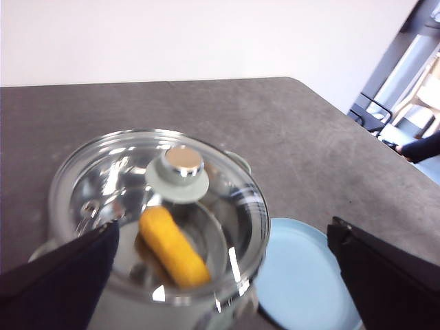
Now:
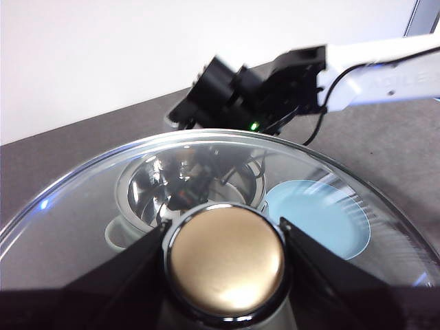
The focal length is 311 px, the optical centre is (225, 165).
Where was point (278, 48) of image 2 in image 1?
[259, 67]
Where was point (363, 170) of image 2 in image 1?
[343, 219]
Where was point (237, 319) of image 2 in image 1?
moved
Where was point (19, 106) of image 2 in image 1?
out of view
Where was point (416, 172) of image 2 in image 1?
[393, 231]
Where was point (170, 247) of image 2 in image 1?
moved
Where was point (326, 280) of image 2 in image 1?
on the gripper
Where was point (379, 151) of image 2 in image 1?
[357, 201]
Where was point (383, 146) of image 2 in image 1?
[361, 196]
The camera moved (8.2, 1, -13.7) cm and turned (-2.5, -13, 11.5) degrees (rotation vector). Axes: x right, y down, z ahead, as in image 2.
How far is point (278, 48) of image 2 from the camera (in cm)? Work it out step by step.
Match in image 1: (259, 67)
Lens distortion: small
With the camera's turn undone = (259, 67) rotated by (2.5, 13, -11.5) degrees = (311, 35)
Disparity in x = 311 − 278 = 33 px
Pixels from centre = 311 − 225 = 86 px
Depth = (focal length × move right − pixels from centre × move ahead) / disparity = (311 × 8.2 − 86 × (-13.7)) / 33 = (2550.2 − (-1178.2)) / 33 = 3728.4 / 33 = 113.0 cm
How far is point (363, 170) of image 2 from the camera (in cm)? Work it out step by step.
Match in image 1: (343, 219)
Lens distortion: small
With the camera's turn undone = (343, 219) rotated by (2.5, 13, -11.5) degrees = (440, 176)
Disparity in x = 440 − 363 = 77 px
Pixels from centre = 440 − 225 = 215 px
Depth = (focal length × move right − pixels from centre × move ahead) / disparity = (311 × 8.2 − 215 × (-13.7)) / 77 = (2550.2 − (-2945.5)) / 77 = 5495.7 / 77 = 71.4 cm
